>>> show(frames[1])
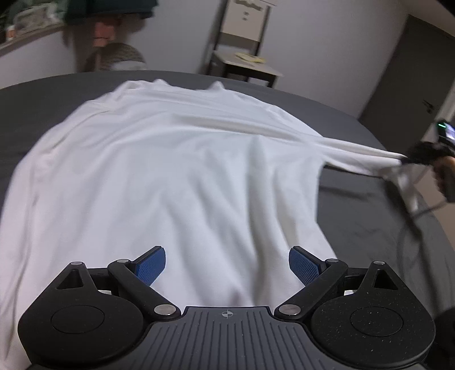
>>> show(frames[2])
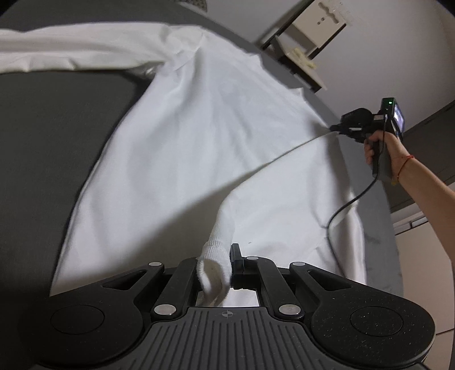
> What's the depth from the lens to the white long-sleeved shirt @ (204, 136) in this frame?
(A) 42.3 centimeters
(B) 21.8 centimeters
B
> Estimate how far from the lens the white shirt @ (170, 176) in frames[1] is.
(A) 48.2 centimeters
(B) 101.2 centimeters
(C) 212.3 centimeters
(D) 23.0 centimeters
D
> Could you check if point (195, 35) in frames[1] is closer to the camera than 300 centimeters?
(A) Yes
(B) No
A
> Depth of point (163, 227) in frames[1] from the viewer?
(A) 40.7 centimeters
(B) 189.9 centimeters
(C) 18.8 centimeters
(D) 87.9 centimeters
C
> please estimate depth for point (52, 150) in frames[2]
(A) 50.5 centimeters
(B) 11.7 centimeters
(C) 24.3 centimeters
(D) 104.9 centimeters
B
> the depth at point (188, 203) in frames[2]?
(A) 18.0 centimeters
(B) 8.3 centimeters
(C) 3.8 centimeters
A
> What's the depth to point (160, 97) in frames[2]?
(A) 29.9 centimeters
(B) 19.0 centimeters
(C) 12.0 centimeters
B
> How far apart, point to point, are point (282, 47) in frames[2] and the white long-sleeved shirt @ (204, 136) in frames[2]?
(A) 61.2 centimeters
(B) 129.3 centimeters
B
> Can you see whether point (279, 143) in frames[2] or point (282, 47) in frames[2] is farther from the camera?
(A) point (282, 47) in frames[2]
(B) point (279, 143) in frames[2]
A
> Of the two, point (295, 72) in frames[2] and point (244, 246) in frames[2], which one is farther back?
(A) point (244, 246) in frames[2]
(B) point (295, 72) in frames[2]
B
